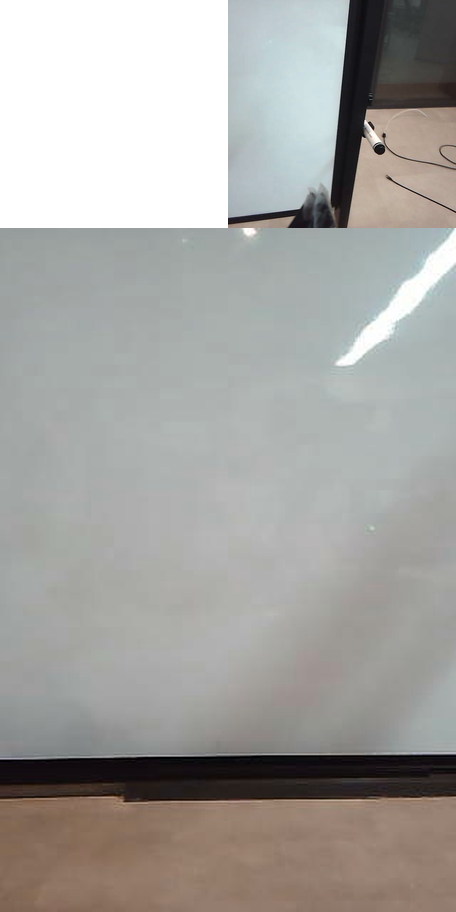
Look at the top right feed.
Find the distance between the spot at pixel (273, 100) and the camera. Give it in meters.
about 0.283 meters
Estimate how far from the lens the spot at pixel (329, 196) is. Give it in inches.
about 15.6 inches
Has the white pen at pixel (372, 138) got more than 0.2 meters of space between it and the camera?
yes
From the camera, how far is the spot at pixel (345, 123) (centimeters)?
about 31.8 centimeters
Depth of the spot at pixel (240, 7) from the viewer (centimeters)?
about 22.6 centimeters
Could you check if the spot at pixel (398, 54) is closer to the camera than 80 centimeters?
no
